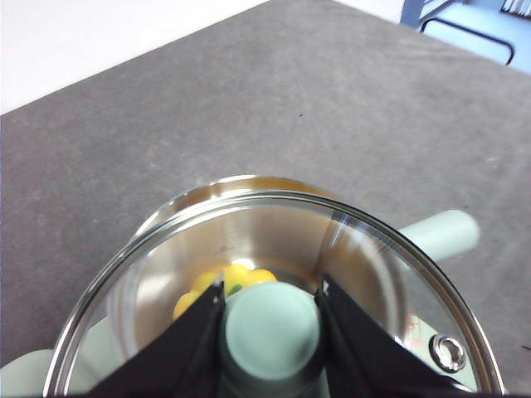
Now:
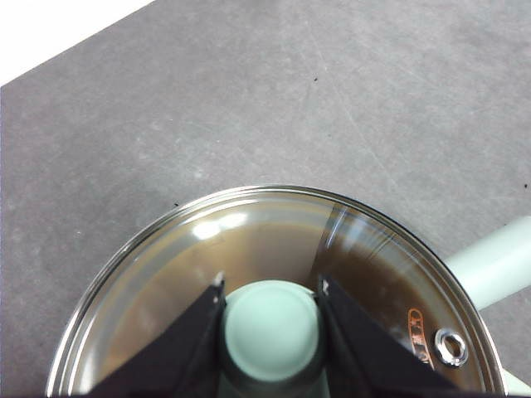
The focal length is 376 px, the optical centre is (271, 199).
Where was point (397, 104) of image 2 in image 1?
[366, 138]
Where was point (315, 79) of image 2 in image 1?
[300, 115]
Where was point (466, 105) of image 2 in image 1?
[422, 143]
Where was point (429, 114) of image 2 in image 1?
[391, 148]
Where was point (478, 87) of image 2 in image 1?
[432, 130]
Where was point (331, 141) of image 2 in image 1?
[311, 163]
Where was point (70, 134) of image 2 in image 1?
[90, 144]
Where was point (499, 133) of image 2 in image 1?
[447, 166]
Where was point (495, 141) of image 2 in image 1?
[443, 172]
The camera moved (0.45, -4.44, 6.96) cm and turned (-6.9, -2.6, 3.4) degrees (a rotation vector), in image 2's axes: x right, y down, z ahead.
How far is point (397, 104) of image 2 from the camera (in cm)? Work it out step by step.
Match in image 1: (366, 138)
Lens distortion: small
Corrected for the turn = (366, 138) rotated by (6.9, 2.6, -3.4) degrees = (382, 83)
Shift in y = 83 - 104 = -21 px
Pixels from centre = 83 - 199 = -116 px
Depth = (focal length * move down - pixels from centre * move ahead) / shift = (376 * (-4.44) - (-116) * 6.96) / (-21) = (-1669.44 - (-807.36)) / (-21) = -862.08 / (-21) = 41.1 cm
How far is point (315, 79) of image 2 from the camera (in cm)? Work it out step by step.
Match in image 1: (300, 115)
Lens distortion: small
Corrected for the turn = (300, 115) rotated by (6.9, 2.6, -3.4) degrees = (312, 63)
Shift in y = 63 - 79 = -16 px
Pixels from centre = 63 - 199 = -136 px
Depth = (focal length * move down - pixels from centre * move ahead) / shift = (376 * (-4.44) - (-136) * 6.96) / (-16) = (-1669.44 - (-946.56)) / (-16) = -722.88 / (-16) = 45.2 cm
